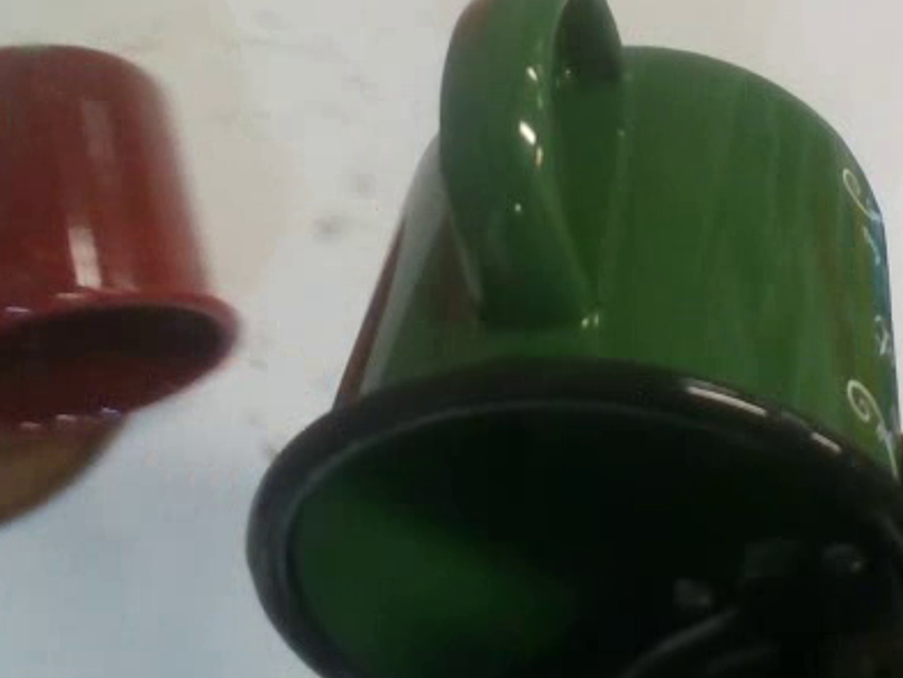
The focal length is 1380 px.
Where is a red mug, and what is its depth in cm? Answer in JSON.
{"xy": [60, 246], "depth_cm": 38.5}
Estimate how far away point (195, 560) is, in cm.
49.1
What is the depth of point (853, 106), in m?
0.567
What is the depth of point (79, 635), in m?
0.480
